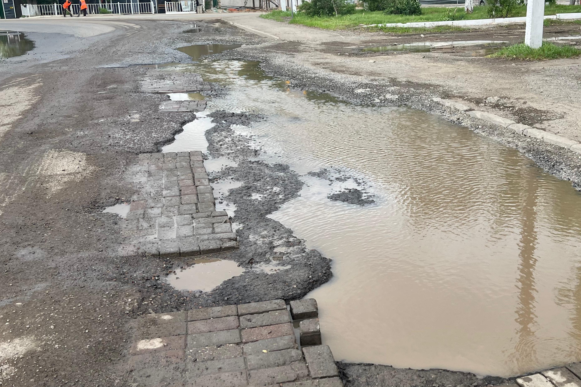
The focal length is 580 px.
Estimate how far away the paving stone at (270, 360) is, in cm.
290.8
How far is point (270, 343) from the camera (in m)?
3.018
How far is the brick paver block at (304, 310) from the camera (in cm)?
336.1
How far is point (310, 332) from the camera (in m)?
3.141
